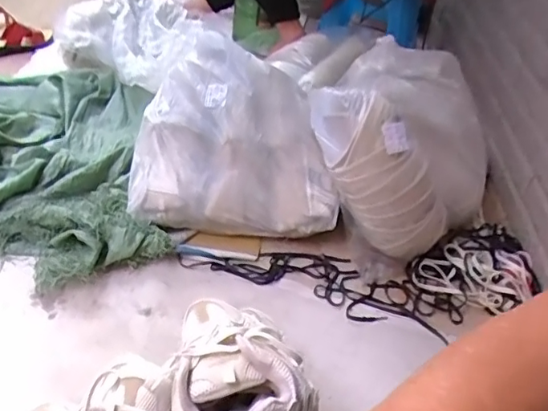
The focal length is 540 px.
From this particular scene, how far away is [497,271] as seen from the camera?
3.345 feet

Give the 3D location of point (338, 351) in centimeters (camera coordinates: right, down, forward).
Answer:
(10.9, 24.3, 89.7)

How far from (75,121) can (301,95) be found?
61.4 centimetres

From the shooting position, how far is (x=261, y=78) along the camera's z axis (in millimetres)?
1099

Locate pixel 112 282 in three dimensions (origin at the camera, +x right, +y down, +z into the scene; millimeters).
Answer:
(-294, 140, 978)

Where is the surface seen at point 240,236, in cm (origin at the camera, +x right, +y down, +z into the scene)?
(-6.8, 6.2, 108.1)

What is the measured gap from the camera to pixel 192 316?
0.649 m

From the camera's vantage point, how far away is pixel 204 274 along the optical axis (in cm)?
100.9

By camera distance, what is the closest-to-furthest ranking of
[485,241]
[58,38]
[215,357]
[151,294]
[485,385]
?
[485,385], [215,357], [151,294], [485,241], [58,38]

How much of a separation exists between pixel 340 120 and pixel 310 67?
40.4cm

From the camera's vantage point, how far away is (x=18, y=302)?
0.933 meters

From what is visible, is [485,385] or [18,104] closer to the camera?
[485,385]

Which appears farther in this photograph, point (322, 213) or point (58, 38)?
point (58, 38)

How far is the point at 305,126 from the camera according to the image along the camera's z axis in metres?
1.092

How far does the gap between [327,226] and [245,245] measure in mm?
170

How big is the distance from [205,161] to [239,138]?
0.262 feet

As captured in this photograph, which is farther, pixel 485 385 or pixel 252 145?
pixel 252 145

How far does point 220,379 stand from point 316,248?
0.587 m

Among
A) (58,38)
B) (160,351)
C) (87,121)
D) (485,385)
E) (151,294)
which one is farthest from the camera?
(58,38)

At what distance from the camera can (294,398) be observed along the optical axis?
19.83 inches

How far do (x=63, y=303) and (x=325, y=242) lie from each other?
19.63 inches

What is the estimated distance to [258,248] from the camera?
3.557 feet

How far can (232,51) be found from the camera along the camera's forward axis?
1.158 m
